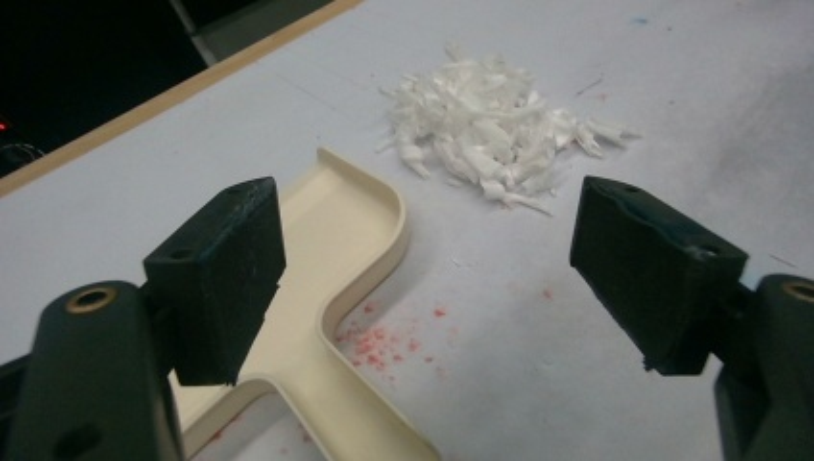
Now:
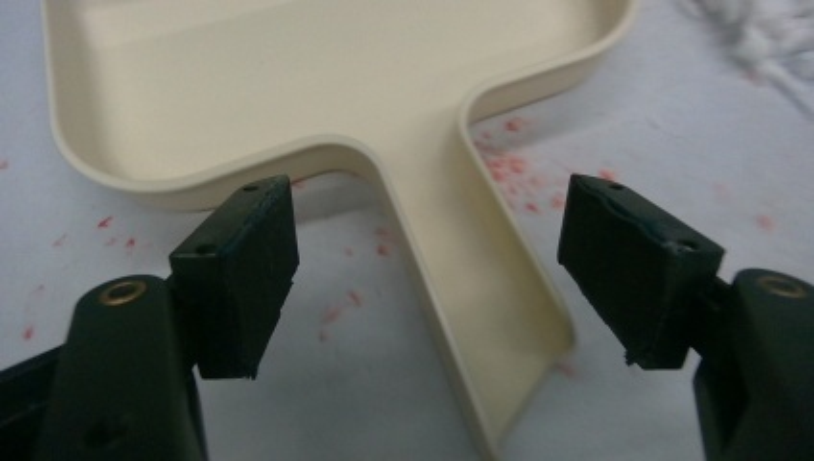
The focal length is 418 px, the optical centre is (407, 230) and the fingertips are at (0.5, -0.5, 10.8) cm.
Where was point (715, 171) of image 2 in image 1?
[505, 276]
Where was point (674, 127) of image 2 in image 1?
[471, 259]
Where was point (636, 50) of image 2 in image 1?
[431, 222]
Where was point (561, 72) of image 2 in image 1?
[386, 257]
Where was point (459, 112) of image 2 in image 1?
[317, 326]
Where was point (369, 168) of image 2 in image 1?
[272, 387]
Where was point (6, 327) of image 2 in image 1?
out of view
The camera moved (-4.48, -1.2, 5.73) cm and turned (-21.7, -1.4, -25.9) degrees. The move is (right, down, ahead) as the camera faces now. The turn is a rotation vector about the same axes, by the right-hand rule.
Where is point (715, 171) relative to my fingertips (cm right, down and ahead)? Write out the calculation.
In image 1: (505, 276)
Lens distortion: small
With the camera's turn undone = (505, 276) rotated by (21.7, 1.4, 25.9) degrees = (522, 162)
Disparity in x = 522 - 715 = -193 px
Pixels from centre = 522 - 407 = 115 px
Depth = (focal length * move right - pixels from centre * move ahead) / disparity = (418 * (-4.48) - 115 * 5.73) / (-193) = (-1872.64 - 658.95) / (-193) = -2531.59 / (-193) = 13.1 cm
Right of the camera ~ 9.8 cm
Down from the camera ~ -1.9 cm
Offset = (right, down, depth) - fingertips = (9.8, -1.9, 13.1) - (0.5, -0.5, 10.8) = (9.3, -1.4, 2.3) cm
Between the fingers? no
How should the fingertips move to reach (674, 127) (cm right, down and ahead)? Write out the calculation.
In image 1: (471, 259)
Lens distortion: small
With the camera's turn undone = (471, 259) rotated by (21.7, 1.4, 25.9) degrees = (500, 131)
Disparity in x = 500 - 674 = -174 px
Pixels from centre = 500 - 407 = 93 px
Depth = (focal length * move right - pixels from centre * move ahead) / disparity = (418 * (-4.48) - 93 * 5.73) / (-174) = (-1872.64 - 532.89) / (-174) = -2405.53 / (-174) = 13.8 cm
Right of the camera = (x - centre x) * depth / focal length = (674 - 407) * 13.8 / 418 = 8.8 cm
Down from the camera = (y - centre y) * depth / focal length = (127 - 230) * 13.8 / 418 = -3.4 cm
Offset = (right, down, depth) - fingertips = (8.8, -3.4, 13.8) - (0.5, -0.5, 10.8) = (8.3, -2.9, 3.0) cm
Between the fingers? no
